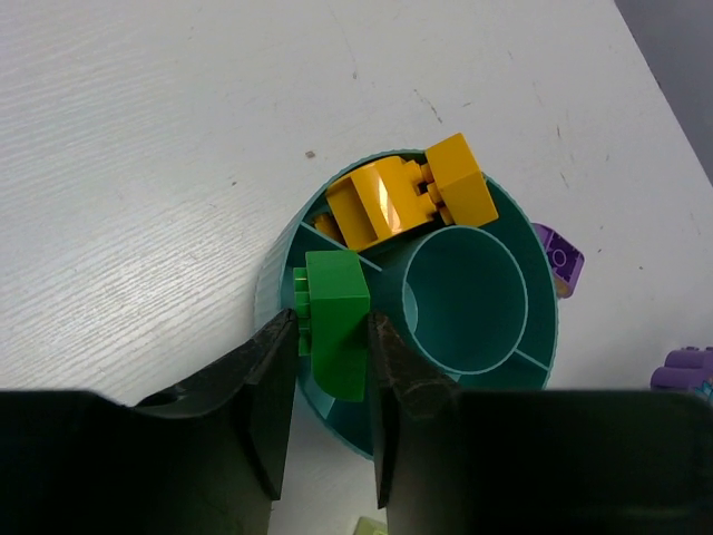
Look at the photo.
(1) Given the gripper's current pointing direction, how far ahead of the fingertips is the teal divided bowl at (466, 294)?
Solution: 5 centimeters
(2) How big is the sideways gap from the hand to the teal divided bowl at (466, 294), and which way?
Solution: right 6 centimeters
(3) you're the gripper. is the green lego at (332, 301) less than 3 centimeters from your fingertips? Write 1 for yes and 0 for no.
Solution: 1
